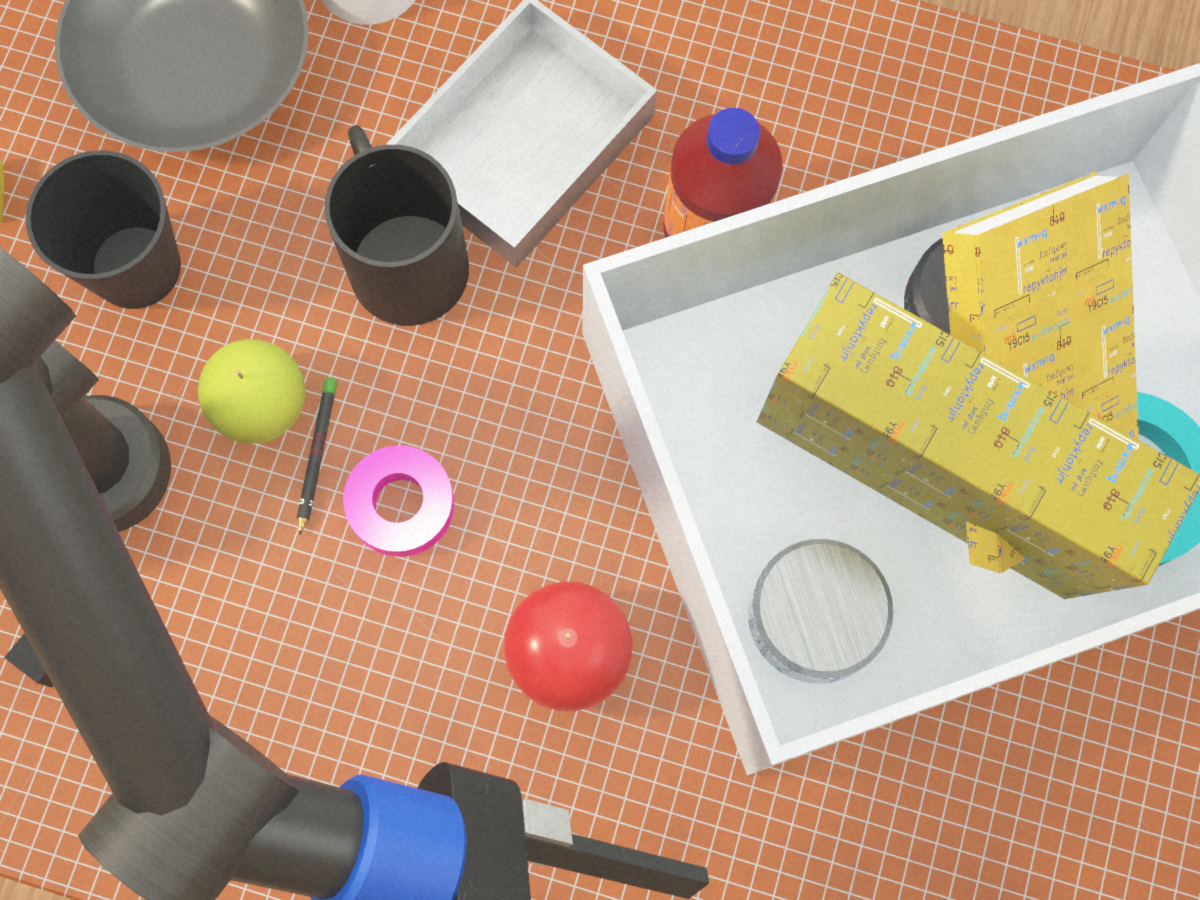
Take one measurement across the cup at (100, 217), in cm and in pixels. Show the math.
True span ≈ 9.9 cm
Edge pixels: (39, 180), (180, 266)
Span in pixels = sqrt((180 - 39)^2 + (266 - 180)^2) = 165 px
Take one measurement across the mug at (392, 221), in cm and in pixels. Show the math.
True span ≈ 12.0 cm
Edge pixels: (379, 146), (412, 325)
Span in pixels = sqrt((412 - 379)^2 + (325 - 146)^2) = 182 px
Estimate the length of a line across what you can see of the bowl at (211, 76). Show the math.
True span ≈ 15.5 cm
Edge pixels: (60, 76), (297, 76)
Span in pixels = 297 - 60 = 237 px
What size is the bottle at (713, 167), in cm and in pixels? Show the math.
True span ≈ 6.9 cm
Edge pixels: (669, 182), (778, 146)
Span in pixels = sqrt((778 - 669)^2 + (182 - 146)^2) = 115 px
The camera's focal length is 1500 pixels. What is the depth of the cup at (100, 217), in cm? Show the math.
Depth = focal length * true span / span in pixels = 1500 * 9.9 / 165 = 90.0 cm
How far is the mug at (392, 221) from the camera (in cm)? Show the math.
Depth = focal length * true span / span in pixels = 1500 * 12.0 / 182 = 98.9 cm
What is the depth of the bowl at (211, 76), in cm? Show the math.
Depth = focal length * true span / span in pixels = 1500 * 15.5 / 237 = 98.1 cm
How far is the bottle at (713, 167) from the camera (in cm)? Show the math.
Depth = focal length * true span / span in pixels = 1500 * 6.9 / 115 = 90.0 cm
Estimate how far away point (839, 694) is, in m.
0.923
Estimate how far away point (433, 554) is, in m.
0.945
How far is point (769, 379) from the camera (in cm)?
97.5
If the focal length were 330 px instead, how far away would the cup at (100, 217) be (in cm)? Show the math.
Depth = focal length * true span / span in pixels = 330 * 9.9 / 165 = 19.8 cm
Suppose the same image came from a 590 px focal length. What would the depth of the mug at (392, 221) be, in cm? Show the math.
Depth = focal length * true span / span in pixels = 590 * 12.0 / 182 = 38.9 cm
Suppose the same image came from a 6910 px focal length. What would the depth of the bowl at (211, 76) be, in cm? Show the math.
Depth = focal length * true span / span in pixels = 6910 * 15.5 / 237 = 451.9 cm
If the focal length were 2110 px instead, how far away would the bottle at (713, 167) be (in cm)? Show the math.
Depth = focal length * true span / span in pixels = 2110 * 6.9 / 115 = 126.6 cm
